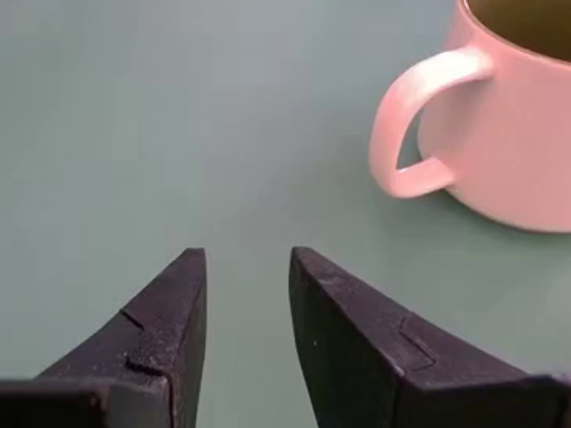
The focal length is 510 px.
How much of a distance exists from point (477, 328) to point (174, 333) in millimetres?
173

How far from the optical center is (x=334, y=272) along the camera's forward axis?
0.097 metres

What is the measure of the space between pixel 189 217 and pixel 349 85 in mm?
131

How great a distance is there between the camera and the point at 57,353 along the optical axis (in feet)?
0.671

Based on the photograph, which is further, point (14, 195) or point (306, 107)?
point (306, 107)

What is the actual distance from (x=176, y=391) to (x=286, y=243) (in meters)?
0.178

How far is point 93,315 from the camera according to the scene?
21.6 centimetres

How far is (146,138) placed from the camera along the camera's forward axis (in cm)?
28.6

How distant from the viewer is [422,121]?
0.257 metres

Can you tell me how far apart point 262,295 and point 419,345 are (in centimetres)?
15.5

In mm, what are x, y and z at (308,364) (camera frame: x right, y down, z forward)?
(4, 28, 97)

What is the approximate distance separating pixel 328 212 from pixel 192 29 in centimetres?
19.1

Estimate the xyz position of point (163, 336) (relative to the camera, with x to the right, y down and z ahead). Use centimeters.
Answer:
(-1.6, 1.6, 6.7)

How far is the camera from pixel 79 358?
60mm

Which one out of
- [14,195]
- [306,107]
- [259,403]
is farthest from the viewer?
[306,107]

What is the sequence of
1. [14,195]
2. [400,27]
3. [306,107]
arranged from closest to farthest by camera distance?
1. [14,195]
2. [306,107]
3. [400,27]

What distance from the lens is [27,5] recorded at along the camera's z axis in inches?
15.46

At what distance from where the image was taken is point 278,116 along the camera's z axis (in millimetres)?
295

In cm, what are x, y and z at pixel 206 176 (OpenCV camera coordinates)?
(-4.2, -2.0, 26.7)

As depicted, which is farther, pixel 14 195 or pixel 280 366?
pixel 14 195

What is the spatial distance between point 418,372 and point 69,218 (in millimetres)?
225

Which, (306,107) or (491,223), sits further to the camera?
(306,107)

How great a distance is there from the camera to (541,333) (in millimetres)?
213
